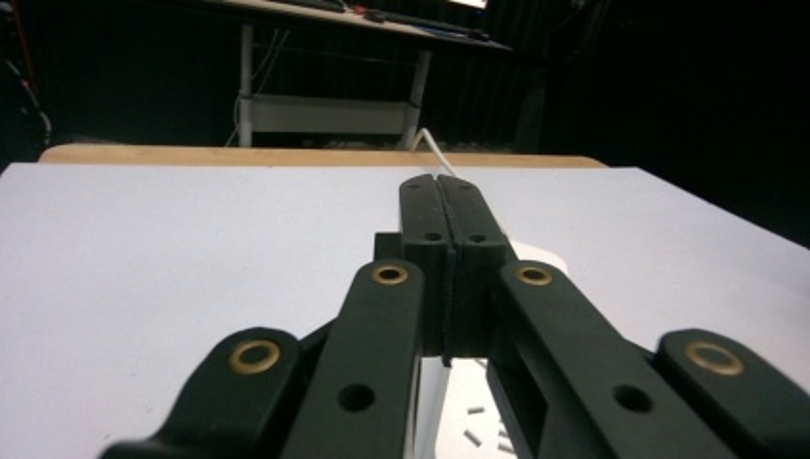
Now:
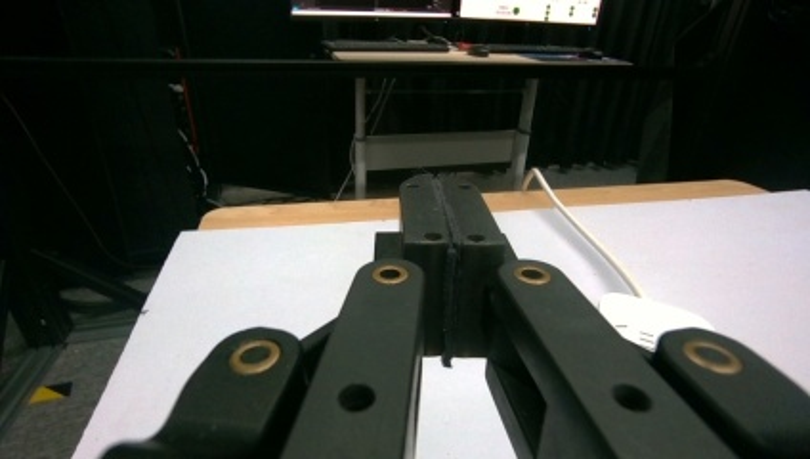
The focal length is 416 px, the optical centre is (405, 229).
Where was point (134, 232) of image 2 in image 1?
out of view
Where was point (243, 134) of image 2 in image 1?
[100, 76]
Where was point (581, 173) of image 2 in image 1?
[466, 151]
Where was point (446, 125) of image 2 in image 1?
[338, 91]
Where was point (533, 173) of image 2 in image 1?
[422, 133]
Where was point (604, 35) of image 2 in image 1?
[492, 20]
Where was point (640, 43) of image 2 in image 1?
[522, 33]
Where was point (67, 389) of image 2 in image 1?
out of view
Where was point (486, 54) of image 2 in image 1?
[382, 21]
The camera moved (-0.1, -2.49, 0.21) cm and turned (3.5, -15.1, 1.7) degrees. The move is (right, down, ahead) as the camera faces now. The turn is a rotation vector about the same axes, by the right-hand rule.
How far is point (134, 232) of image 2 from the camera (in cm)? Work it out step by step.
In image 1: out of view, so can't triangulate
Estimated depth ≈ 134.4 cm
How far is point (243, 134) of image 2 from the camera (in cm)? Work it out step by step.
In image 1: (100, 76)
Lens distortion: small
Corrected for the turn = (100, 76) rotated by (-3.5, 15.1, -1.7) degrees = (245, 129)
Disparity in y = 129 - 134 = -5 px, too small to triangulate
Estimated depth ≈ 191.2 cm
